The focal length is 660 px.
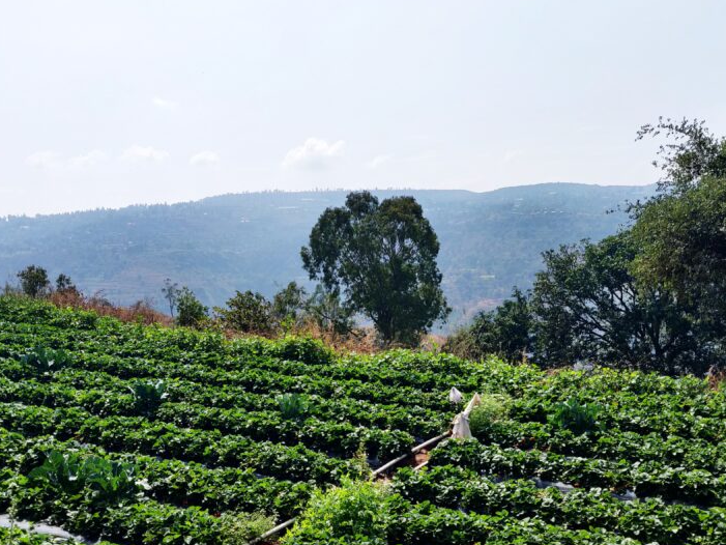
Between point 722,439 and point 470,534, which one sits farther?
point 722,439

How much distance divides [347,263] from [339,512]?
101 ft

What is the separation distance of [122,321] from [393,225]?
59.0ft

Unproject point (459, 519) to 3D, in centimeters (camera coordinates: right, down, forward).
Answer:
(111, 284, 752)

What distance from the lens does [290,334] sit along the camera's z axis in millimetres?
19576

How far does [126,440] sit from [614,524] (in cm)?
776

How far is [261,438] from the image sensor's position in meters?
11.7

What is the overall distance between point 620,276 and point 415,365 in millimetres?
17232

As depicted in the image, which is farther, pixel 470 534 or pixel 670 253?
pixel 670 253

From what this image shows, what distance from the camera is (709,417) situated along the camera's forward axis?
1159 cm

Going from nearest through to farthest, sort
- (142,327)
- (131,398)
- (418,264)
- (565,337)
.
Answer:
1. (131,398)
2. (142,327)
3. (565,337)
4. (418,264)

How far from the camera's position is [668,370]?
27491mm

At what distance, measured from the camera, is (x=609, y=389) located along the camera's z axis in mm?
13570

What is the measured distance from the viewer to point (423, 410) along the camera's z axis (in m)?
12.5

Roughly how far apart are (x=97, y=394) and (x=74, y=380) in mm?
1889

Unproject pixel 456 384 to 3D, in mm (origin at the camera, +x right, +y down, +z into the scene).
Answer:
(2007, 2426, 14164)

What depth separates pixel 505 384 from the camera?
14.0 meters

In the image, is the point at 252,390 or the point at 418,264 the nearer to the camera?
the point at 252,390

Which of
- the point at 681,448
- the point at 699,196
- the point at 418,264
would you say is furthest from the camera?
the point at 418,264

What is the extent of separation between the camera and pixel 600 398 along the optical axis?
12.7m

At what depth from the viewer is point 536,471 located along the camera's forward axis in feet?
31.0

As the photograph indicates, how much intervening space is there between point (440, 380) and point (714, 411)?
540 cm

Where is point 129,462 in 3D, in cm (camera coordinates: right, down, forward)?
(-322, 264, 913)
